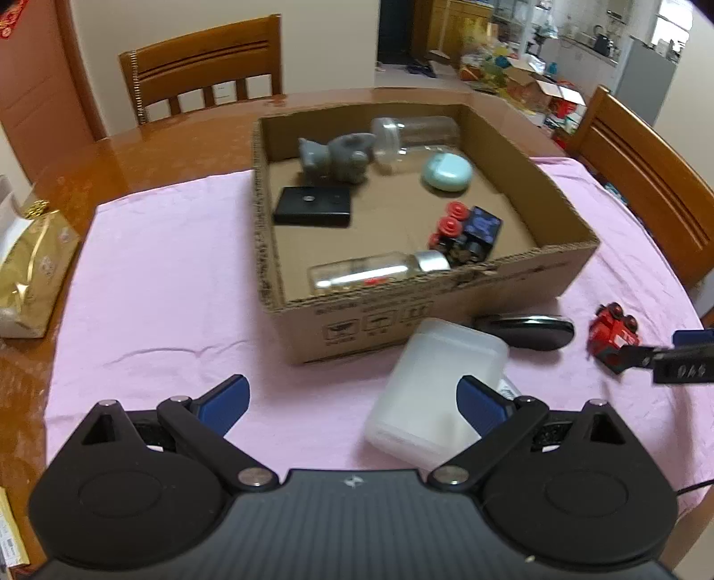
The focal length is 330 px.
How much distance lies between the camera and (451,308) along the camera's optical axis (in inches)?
8.40

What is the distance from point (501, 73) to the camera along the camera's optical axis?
243.2 cm

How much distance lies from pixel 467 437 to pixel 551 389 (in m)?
0.11

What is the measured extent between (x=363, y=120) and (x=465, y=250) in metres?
0.20

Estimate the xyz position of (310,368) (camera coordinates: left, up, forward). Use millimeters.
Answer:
(30, -47, 226)

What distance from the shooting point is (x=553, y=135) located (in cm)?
138.1

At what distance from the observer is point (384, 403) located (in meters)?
0.17

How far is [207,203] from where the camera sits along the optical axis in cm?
31.8

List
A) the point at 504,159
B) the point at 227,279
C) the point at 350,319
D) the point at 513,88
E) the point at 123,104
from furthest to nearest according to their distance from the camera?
the point at 513,88 → the point at 123,104 → the point at 504,159 → the point at 227,279 → the point at 350,319

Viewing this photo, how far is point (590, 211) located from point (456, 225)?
259 mm

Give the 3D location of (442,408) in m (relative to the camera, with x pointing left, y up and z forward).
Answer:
(-0.049, -0.059, 0.172)

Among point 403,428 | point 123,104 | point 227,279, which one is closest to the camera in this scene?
point 403,428

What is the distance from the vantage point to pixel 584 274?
0.29 meters

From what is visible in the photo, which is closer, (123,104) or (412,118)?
(412,118)

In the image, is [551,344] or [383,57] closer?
[551,344]

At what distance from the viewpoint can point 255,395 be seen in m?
0.21

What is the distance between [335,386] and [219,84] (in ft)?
2.45

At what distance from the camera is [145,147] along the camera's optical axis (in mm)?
402

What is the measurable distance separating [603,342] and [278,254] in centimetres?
28.5

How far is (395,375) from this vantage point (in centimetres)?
18.6

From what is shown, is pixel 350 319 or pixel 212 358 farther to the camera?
pixel 212 358

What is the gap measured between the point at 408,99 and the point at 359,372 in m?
0.49

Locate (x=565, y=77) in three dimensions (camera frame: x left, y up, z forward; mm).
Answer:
(-2788, 2938, 2964)
